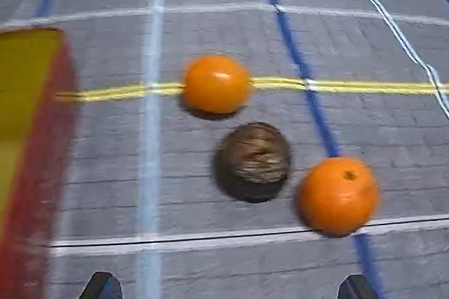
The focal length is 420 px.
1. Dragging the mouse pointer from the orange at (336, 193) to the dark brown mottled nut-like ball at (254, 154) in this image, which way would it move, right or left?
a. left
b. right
a
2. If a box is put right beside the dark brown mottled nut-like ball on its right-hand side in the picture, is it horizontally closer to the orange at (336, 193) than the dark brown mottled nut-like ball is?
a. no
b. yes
b
